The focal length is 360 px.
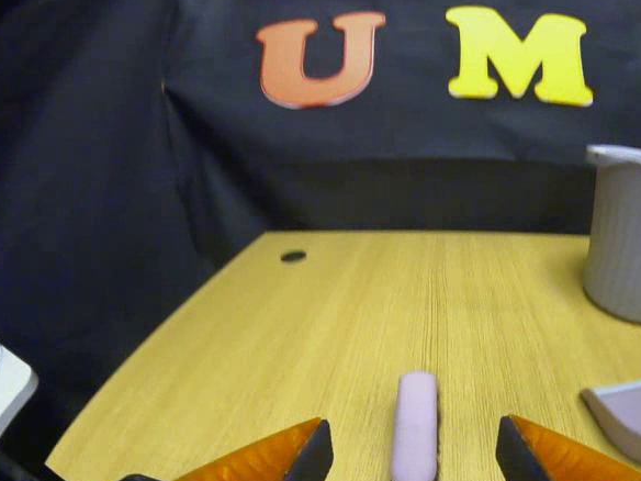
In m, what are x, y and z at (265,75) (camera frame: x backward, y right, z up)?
(-0.676, -0.143, 0.399)

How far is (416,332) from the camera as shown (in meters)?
0.37

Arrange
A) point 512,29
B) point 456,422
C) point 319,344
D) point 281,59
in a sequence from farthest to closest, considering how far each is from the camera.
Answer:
point 281,59
point 512,29
point 319,344
point 456,422

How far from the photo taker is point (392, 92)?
0.61 meters

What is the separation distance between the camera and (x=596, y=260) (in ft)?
1.03

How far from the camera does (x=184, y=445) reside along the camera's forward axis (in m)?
0.26

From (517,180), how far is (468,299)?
0.34 meters

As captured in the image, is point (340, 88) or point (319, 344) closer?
point (319, 344)

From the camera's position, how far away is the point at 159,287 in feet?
2.79

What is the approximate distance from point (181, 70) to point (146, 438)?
0.85 metres

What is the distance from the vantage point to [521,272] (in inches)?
17.83

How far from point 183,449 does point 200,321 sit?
0.24 metres

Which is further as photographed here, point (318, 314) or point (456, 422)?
point (318, 314)

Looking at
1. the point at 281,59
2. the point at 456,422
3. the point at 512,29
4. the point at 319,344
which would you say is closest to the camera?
the point at 456,422

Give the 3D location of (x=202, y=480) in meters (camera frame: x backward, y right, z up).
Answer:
(-0.081, -0.044, -0.079)

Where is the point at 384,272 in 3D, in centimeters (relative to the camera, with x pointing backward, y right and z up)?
(-52.2, 9.7, -5.5)

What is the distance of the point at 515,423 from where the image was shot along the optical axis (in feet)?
0.33

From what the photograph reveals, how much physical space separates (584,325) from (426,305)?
20.2cm

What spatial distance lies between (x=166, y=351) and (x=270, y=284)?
7.96 inches

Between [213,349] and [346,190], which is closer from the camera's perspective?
[213,349]

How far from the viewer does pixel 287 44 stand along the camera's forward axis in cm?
63.7

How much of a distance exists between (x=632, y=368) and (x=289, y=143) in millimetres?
723

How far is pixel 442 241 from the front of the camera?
24.07 inches
